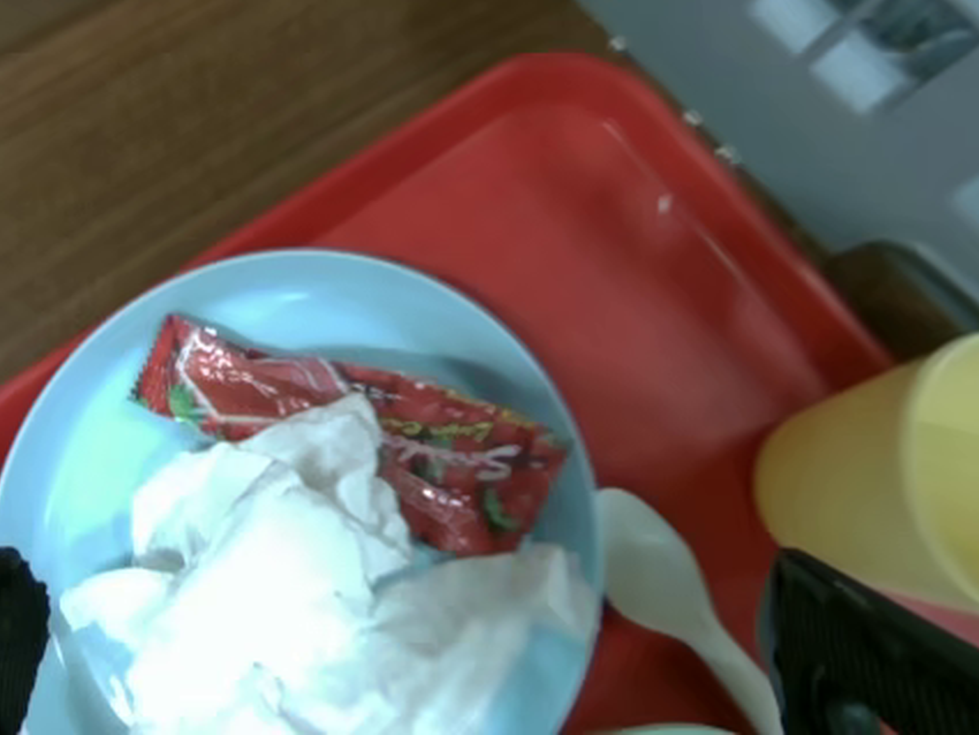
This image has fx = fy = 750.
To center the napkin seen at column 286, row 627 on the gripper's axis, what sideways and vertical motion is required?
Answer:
left 3.2 cm / down 10.0 cm
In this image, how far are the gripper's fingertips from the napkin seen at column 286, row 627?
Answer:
about 13.3 cm
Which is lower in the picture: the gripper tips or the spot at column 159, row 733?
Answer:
the spot at column 159, row 733
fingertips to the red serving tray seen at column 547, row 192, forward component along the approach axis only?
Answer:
about 21.2 cm
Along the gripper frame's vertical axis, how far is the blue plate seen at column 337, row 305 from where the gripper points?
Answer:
down 3.9 cm
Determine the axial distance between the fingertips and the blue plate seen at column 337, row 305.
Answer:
about 17.0 cm
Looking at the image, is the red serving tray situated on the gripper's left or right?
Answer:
right
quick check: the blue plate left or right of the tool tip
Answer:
left
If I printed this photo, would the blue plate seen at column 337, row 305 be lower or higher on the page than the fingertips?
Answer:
higher
